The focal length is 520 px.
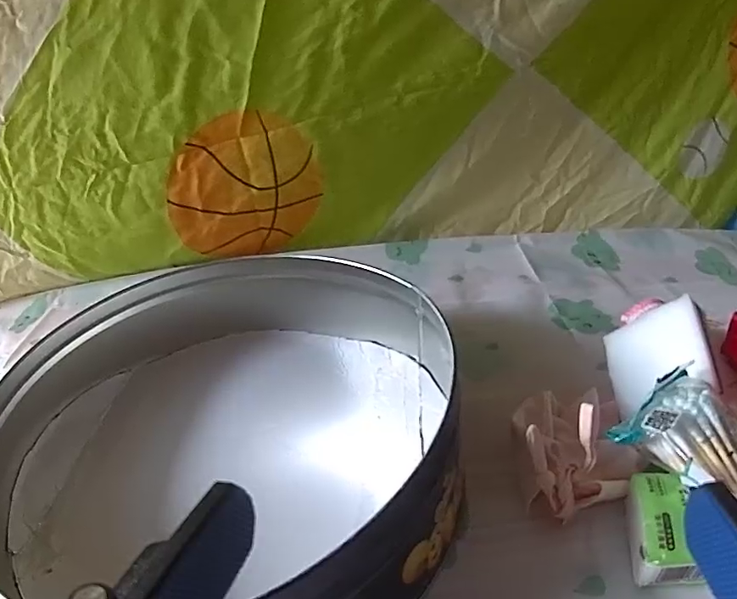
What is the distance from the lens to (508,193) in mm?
485

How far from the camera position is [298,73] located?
397mm

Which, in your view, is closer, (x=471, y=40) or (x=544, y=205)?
(x=471, y=40)

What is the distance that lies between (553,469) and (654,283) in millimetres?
270

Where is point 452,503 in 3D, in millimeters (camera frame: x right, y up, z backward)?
(33, -85, -201)

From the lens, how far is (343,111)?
41.8cm

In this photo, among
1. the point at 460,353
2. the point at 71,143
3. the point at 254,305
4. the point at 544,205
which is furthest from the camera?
the point at 544,205

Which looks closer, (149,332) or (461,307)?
(149,332)

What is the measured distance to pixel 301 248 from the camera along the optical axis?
0.504 metres

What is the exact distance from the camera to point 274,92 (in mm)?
404

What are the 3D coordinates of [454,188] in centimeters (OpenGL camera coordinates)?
(7.9, 10.5, -47.9)

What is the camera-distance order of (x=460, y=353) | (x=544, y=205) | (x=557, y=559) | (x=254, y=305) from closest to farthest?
(x=557, y=559)
(x=460, y=353)
(x=254, y=305)
(x=544, y=205)

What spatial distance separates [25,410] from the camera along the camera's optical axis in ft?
0.882

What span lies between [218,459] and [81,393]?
0.427 feet

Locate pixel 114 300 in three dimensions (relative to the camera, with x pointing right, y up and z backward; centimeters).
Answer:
(-17.5, 0.2, -32.6)

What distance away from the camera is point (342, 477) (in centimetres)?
25.0

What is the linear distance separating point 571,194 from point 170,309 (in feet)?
1.257

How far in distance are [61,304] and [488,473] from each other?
473 mm

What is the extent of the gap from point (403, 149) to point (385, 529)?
36.0 centimetres

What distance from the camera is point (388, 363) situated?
0.322 m

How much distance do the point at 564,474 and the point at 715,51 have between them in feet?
1.521

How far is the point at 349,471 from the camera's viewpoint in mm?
252

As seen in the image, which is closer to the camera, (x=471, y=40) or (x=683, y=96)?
(x=471, y=40)
